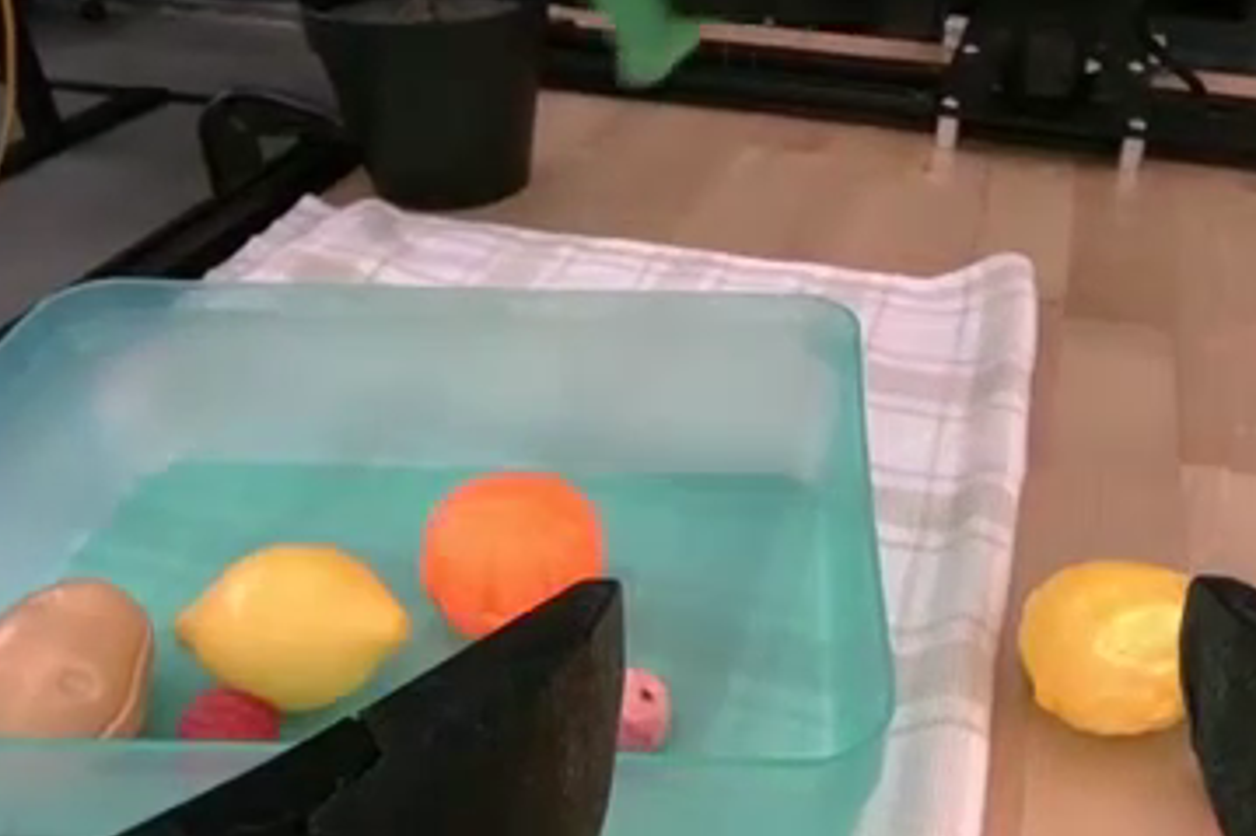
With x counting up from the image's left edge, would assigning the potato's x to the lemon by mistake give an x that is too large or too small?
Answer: Too small
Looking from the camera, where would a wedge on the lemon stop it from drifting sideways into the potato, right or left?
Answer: Left
